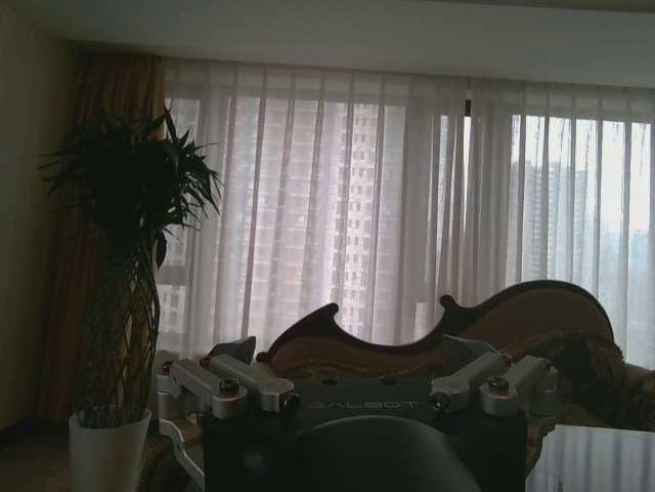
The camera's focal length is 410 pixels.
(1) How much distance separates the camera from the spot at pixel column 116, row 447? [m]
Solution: It's about 1.674 metres away.
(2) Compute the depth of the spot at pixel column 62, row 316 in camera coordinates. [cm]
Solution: That's 234.5 centimetres.
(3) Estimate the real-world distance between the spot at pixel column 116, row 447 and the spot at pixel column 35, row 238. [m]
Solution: Around 1.336 metres, point to point.
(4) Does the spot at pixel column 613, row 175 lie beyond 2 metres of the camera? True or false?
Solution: True.
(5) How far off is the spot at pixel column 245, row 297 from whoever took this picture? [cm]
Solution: I'd say 252.5 centimetres.
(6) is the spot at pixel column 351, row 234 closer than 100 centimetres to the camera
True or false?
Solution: False.
